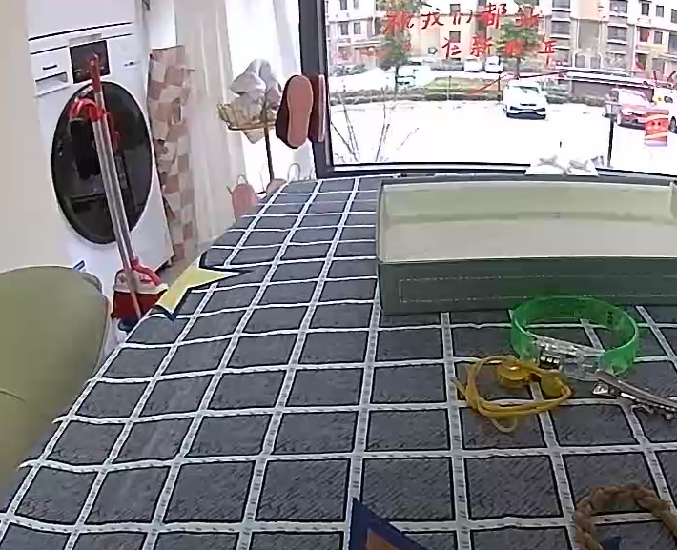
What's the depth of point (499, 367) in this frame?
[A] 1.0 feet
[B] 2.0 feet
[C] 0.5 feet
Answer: [A]
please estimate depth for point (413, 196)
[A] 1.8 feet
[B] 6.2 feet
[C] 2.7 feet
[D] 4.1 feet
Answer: [A]
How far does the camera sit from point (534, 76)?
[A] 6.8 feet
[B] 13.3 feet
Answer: [A]
